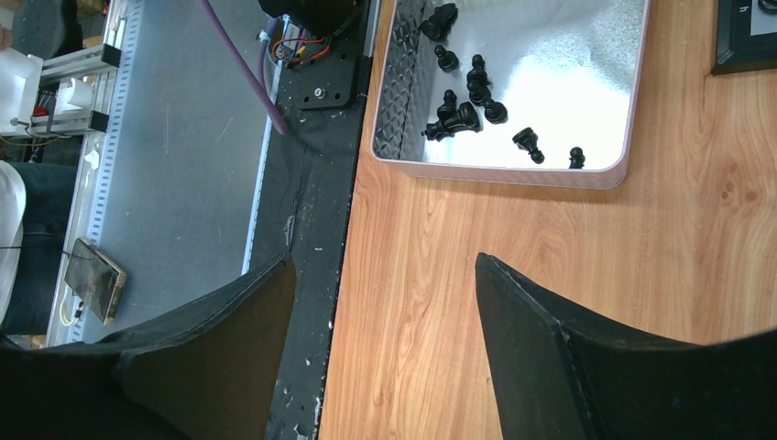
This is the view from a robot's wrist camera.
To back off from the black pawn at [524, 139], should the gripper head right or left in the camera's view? Left
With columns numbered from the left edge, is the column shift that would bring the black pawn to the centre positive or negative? Negative
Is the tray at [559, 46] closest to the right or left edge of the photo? Right
